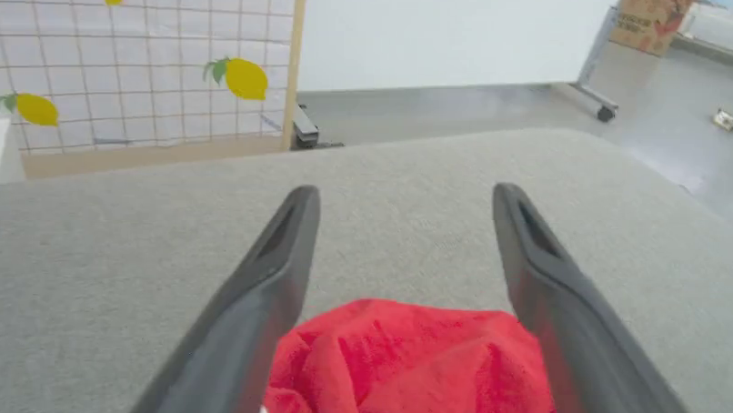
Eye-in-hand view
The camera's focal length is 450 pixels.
Could you estimate how far pixel (634,74) is from the camera? Use a full sentence. Measured from the camera, pixel (634,74) is 208.5 cm away.
Could you work out the distance between pixel (135,39) and pixel (322,366)? Use a full sentence. The 3D distance between pixel (135,39) and pixel (322,366) comes to 70.9 cm.
Compute the depth of pixel (670,22) in camera coordinates. Use a full sentence. Looking through the camera, pixel (670,22) is about 228.4 cm away.
Say the depth of pixel (135,39). Use a full sentence. The range from the camera to pixel (135,39) is 70.3 cm.
how much further back is pixel (553,188) compared to pixel (322,366)
Use a full sentence. Compared with pixel (322,366), pixel (553,188) is farther from the lens by 25.6 cm.
Quick one: depth of pixel (168,223)? Use a full sentence. The depth at pixel (168,223) is 30.8 cm.
what is distance between pixel (670,22) and pixel (634,74)
Use a full sentence. Going straight from pixel (670,22) to pixel (634,74) covers 55.6 cm.
